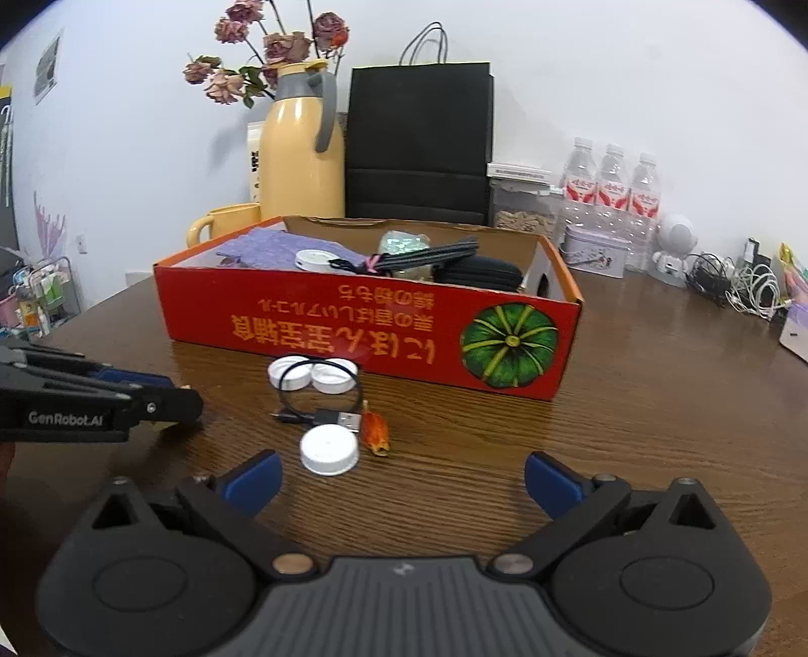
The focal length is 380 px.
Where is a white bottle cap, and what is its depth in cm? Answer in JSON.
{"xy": [329, 448], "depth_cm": 18.4}
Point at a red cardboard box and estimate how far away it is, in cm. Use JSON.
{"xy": [506, 343], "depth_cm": 22.2}
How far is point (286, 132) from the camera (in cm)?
45.9
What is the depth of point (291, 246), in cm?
33.1
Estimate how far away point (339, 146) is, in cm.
50.6
